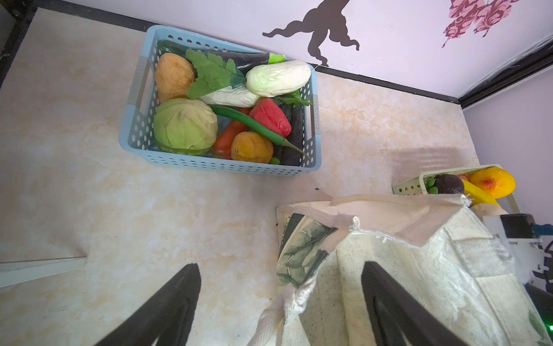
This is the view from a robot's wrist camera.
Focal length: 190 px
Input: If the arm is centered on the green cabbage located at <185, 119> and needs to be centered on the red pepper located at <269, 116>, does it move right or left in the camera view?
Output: Right.
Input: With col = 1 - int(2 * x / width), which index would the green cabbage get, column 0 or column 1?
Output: Column 1.
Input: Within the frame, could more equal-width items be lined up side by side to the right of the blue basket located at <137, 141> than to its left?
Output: Yes.
